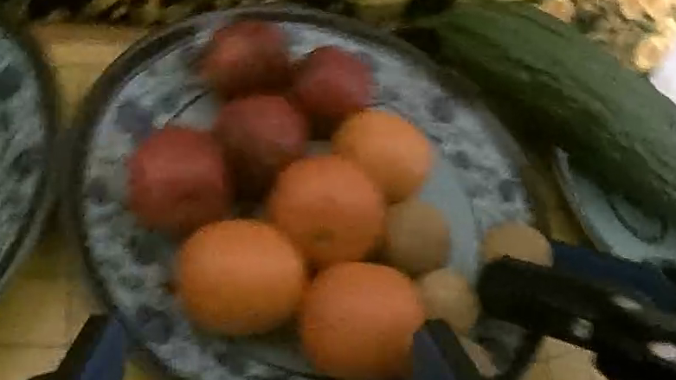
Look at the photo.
> Would it be a mistake to describe the oranges as being to the right of the brown fruits in this photo?
yes
> For a viewer looking at a mirror reflection of this photo, which item sits on the left-hand side, the oranges or the brown fruits?
the brown fruits
